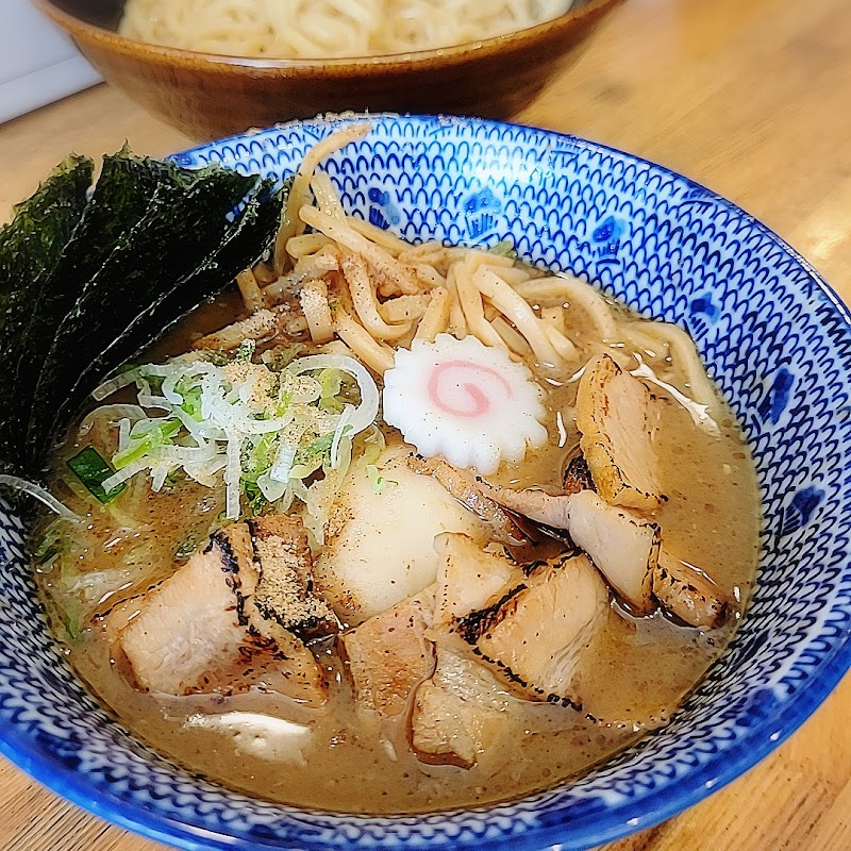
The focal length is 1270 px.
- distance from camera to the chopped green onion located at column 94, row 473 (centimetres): 28
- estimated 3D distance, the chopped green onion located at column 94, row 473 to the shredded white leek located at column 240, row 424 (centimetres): 3
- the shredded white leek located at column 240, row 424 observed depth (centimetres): 29
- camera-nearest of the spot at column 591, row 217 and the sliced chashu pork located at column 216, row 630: sliced chashu pork located at column 216, row 630
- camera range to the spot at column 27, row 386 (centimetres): 28
